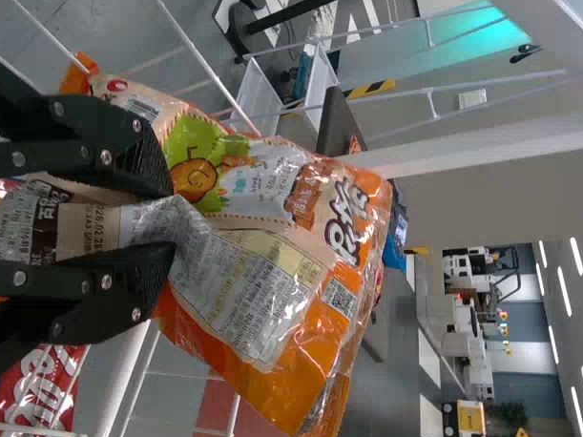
pixel (244, 29) depth estimate: 2.2 metres
distance camera to pixel (235, 20): 2.2 metres
z offset pixel (37, 9) from pixel (30, 360): 1.0 metres
distance pixel (235, 20) to pixel (449, 224): 1.7 metres
pixel (170, 10) camera range: 1.7 metres
straight-line distance pixel (37, 9) to pixel (170, 10): 0.6 metres
sensor-to-pixel (449, 224) distance: 2.0 metres
